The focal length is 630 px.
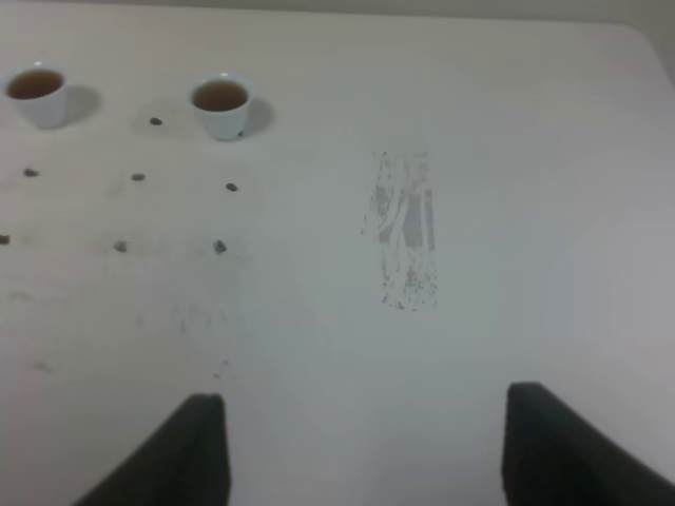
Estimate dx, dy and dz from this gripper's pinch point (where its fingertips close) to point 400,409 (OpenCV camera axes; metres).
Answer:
(0.036, 0.064, 0.276)

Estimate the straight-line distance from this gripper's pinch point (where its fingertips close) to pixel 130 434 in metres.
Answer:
0.301

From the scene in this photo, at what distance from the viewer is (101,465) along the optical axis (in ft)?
1.213

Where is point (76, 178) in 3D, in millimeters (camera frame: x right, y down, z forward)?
(-210, -64, 521)

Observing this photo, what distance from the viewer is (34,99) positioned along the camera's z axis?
0.518 metres

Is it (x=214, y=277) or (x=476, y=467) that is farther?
(x=214, y=277)

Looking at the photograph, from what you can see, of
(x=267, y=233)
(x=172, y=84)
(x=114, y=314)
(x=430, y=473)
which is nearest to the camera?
(x=430, y=473)

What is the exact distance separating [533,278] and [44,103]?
414 mm

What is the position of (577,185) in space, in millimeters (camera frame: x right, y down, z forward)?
(200, -60, 529)

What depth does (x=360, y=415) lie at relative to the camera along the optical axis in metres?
0.392

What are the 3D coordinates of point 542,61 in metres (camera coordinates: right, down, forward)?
(0.208, -0.196, 0.644)

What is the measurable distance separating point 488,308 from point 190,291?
211 mm

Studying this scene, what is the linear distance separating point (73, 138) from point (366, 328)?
31.3 centimetres

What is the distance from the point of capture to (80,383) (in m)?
0.403

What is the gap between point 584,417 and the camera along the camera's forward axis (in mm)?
396

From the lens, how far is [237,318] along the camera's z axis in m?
0.436

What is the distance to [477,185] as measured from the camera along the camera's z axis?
527mm

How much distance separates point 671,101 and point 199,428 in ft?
2.071

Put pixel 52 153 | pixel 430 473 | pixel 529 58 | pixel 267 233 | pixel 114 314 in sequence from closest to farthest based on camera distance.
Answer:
pixel 430 473
pixel 114 314
pixel 267 233
pixel 52 153
pixel 529 58

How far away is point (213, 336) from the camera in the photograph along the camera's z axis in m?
0.427

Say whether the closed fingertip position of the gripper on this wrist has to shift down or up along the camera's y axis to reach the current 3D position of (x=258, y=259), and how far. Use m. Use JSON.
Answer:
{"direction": "up", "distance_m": 0.029}

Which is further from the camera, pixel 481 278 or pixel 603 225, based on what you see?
pixel 603 225

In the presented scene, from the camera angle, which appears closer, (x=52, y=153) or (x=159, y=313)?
(x=159, y=313)

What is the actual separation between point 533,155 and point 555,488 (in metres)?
0.494

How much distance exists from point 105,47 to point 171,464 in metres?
0.634

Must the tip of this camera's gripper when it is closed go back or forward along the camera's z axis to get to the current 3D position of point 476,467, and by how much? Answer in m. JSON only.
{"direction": "forward", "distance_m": 0.254}

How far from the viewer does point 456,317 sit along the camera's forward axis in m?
0.441
